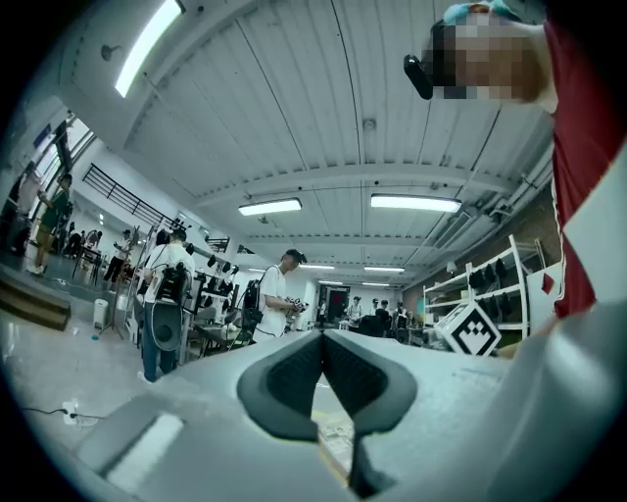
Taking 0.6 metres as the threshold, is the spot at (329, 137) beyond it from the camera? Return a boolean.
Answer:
true
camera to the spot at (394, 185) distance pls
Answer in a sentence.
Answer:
The camera sees the spot at (394, 185) at a depth of 1.79 metres.
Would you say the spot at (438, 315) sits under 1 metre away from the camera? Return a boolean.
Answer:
false
